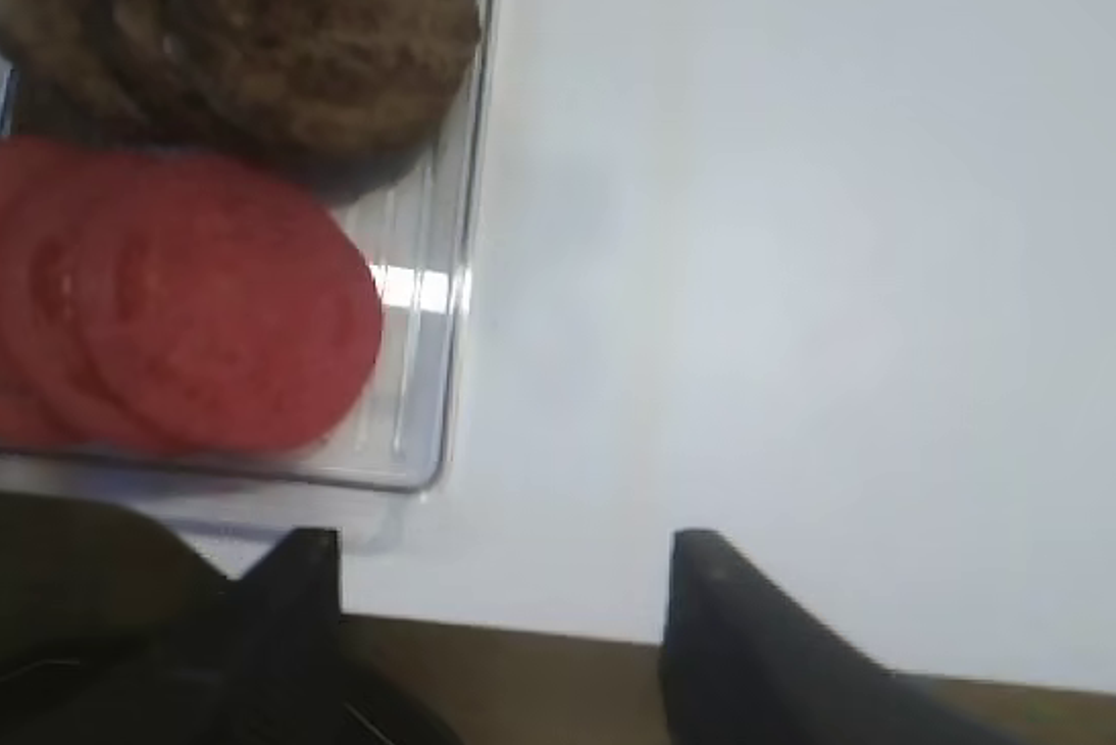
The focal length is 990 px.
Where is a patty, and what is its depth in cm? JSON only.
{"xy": [333, 45], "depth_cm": 26.7}
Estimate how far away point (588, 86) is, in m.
0.306
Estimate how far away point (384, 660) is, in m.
1.067
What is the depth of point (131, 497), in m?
0.285
